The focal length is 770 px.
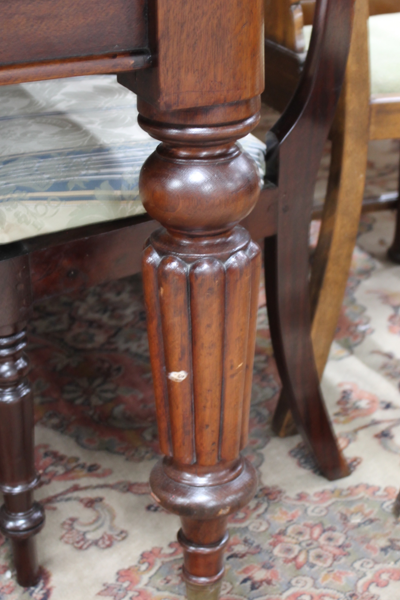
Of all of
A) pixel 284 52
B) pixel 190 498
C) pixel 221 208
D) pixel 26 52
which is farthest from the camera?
pixel 284 52

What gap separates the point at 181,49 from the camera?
24.3 inches

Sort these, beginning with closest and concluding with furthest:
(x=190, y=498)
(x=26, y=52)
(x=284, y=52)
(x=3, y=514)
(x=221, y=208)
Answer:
(x=26, y=52) < (x=221, y=208) < (x=190, y=498) < (x=3, y=514) < (x=284, y=52)

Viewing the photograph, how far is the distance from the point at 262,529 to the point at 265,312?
634mm

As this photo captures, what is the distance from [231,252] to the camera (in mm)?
739

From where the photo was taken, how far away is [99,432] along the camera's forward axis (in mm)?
1369

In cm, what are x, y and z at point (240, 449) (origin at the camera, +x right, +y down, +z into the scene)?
(4, 16, 85)

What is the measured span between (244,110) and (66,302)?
3.97 ft

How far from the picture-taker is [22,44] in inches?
22.8

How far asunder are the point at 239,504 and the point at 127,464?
460 millimetres

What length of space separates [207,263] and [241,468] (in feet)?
0.90

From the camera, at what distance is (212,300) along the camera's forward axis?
2.41 feet

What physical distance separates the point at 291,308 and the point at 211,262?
0.42m

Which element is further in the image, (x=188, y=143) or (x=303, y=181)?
(x=303, y=181)

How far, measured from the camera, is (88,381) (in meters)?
1.52

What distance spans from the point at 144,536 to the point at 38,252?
502mm

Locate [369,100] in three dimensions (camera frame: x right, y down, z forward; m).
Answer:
(0.25, -0.29, 1.14)

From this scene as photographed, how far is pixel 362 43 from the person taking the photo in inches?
42.0

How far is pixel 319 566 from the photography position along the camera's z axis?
1084 millimetres

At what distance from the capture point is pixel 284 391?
4.08 feet

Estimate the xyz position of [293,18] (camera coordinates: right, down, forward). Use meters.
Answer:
(0.15, -0.44, 1.19)

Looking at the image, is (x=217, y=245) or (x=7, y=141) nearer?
(x=217, y=245)

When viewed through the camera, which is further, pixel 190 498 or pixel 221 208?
pixel 190 498
